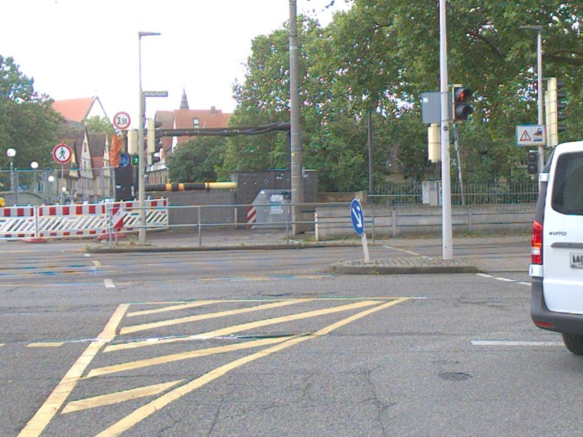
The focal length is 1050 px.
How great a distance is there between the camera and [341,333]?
427 inches

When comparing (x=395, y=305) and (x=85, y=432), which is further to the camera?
(x=395, y=305)

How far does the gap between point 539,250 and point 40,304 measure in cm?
758

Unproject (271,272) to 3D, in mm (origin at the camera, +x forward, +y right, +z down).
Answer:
(17813, -335, 865)

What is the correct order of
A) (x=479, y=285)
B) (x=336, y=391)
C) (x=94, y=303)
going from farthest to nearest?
1. (x=479, y=285)
2. (x=94, y=303)
3. (x=336, y=391)

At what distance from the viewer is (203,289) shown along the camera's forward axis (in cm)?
1520

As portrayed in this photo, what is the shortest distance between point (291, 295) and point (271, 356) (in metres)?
4.68

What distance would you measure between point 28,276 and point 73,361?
9788mm

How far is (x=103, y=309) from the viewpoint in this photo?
13.1 metres

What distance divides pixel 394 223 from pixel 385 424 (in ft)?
69.6

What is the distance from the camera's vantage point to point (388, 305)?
12.8 metres

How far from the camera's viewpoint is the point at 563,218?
27.2 feet

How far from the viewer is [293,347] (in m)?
9.82

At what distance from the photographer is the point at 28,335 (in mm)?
10945

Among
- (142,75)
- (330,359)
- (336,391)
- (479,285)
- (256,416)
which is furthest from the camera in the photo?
(142,75)

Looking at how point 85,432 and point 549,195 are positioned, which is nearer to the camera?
point 85,432

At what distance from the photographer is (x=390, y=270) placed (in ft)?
55.1

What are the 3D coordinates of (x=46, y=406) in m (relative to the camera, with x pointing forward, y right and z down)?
(7.36, -1.67, 1.22)

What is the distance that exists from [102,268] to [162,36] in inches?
345

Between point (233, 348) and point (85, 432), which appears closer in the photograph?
point (85, 432)

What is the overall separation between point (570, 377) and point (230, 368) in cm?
277

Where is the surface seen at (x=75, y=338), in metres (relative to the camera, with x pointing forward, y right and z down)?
(10.93, -2.20, 1.17)

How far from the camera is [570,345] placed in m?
9.01
